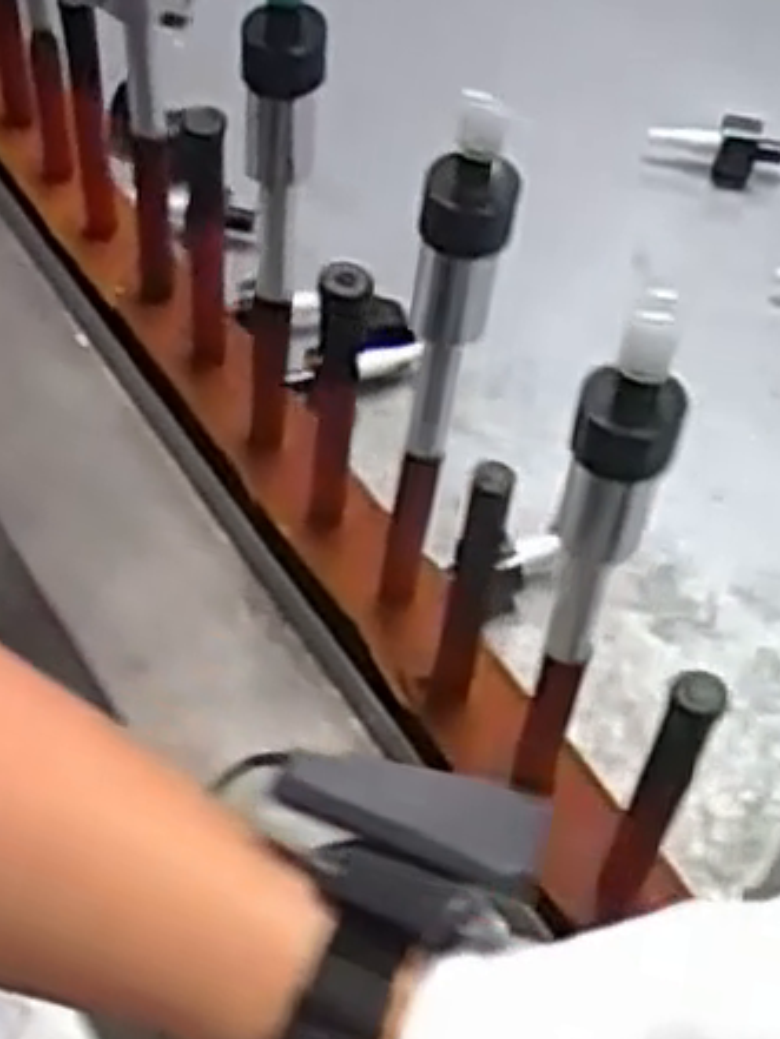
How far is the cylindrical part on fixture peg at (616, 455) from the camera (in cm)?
48.6
